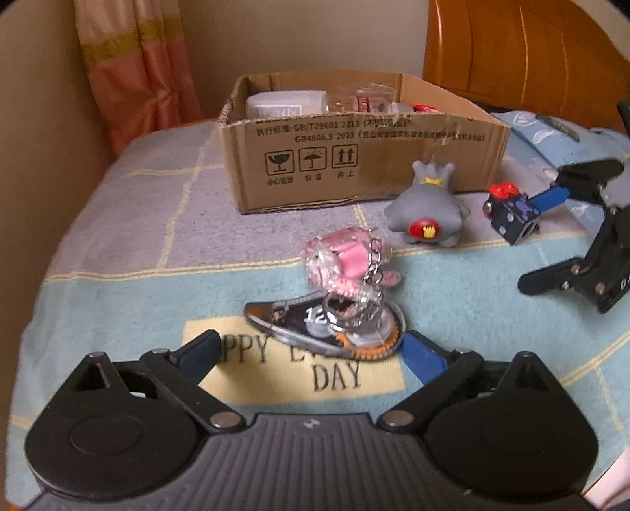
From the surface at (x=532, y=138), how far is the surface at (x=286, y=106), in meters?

about 0.743 m

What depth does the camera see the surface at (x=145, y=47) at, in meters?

about 0.399 m

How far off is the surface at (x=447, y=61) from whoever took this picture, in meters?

about 0.621 m

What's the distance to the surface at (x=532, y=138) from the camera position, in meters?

about 0.595 m

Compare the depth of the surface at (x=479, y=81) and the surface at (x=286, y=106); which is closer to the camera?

the surface at (x=286, y=106)

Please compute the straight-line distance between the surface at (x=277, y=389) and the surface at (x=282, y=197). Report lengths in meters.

about 0.145 m

